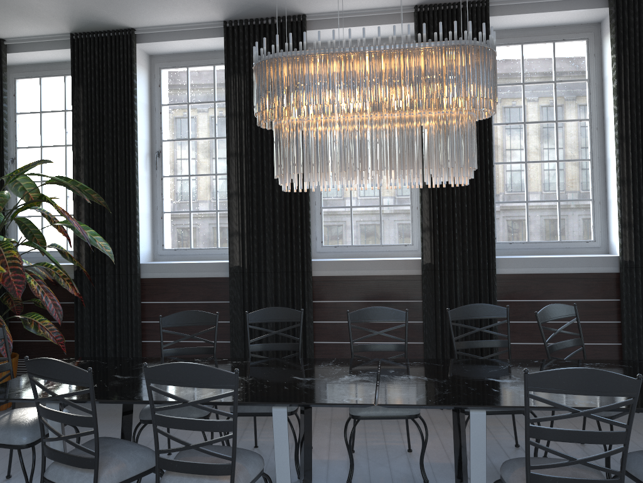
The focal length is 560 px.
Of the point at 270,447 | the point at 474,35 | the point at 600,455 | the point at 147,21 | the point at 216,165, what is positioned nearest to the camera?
the point at 600,455

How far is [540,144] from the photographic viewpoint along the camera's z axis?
4863 mm

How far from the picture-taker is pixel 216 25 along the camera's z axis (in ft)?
15.9

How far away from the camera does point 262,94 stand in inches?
112

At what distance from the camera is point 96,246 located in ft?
14.8

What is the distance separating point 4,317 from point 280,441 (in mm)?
3756

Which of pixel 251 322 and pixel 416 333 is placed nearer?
pixel 251 322

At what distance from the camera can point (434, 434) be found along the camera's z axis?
13.0 ft

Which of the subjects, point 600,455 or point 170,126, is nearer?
point 600,455

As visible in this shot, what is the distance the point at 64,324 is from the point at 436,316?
10.9 feet

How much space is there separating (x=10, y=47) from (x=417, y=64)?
14.1 ft

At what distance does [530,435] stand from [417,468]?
4.99ft

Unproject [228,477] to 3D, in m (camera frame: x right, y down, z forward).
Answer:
(-0.39, 1.08, 2.34)

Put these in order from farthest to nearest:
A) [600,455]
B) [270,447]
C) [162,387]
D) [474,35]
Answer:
[474,35], [270,447], [162,387], [600,455]

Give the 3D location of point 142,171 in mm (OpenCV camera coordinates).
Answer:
(-1663, -444, 5179)

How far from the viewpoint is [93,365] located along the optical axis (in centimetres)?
334

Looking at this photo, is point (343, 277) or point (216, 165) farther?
point (216, 165)

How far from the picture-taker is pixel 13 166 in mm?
5559

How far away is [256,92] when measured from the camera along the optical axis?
290 cm

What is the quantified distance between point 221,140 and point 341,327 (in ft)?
6.85

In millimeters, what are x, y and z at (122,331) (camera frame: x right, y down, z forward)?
(-1760, 990, 4926)

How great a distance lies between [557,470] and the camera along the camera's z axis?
2.26 metres

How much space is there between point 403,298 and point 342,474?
5.46 feet
